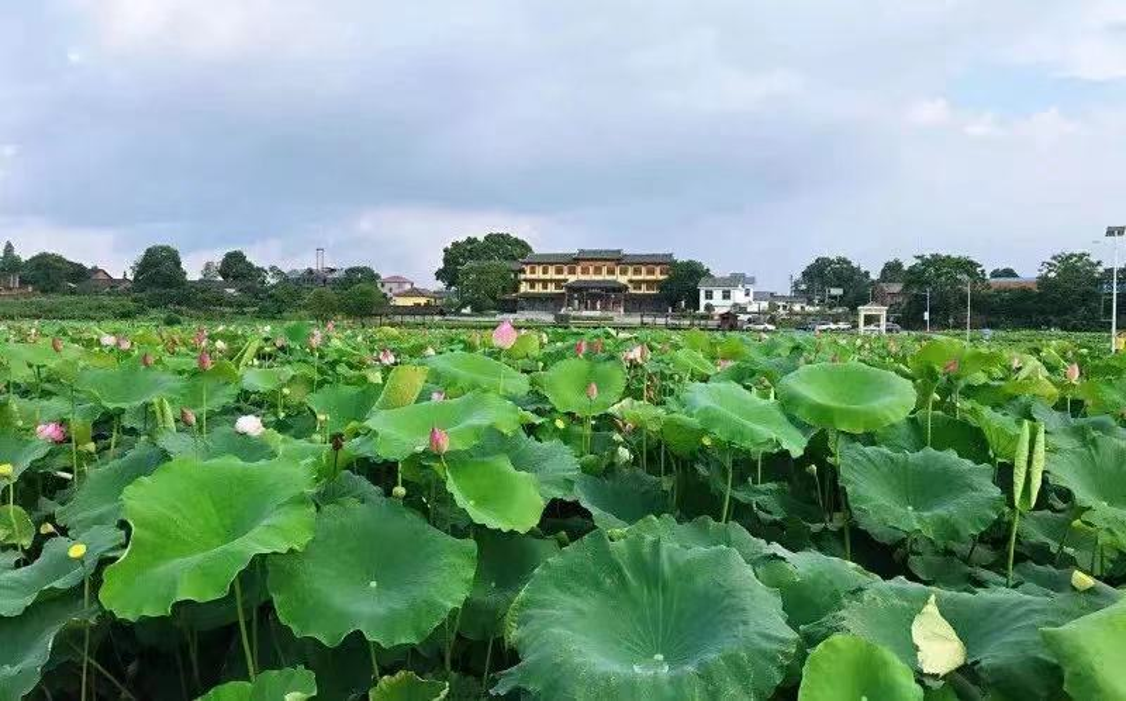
| camera-to-lotus stem at (x=244, y=631) distance (m) | 2.6 |
| distance pixel (x=1092, y=480) to the large green lotus leaf at (x=203, y=531) (m) | 2.1 |
| the large green lotus leaf at (x=203, y=531) z-depth (m) | 2.7 |
| depth reading for pixel (x=1092, y=480) (m) | 2.7 |
| Euclidean the lotus stem at (x=244, y=631)–pixel (x=151, y=587) (m) | 0.2 |
| pixel (x=151, y=587) camera depth (m) | 2.6 |
| depth of pixel (x=817, y=583) (m) | 2.7 |
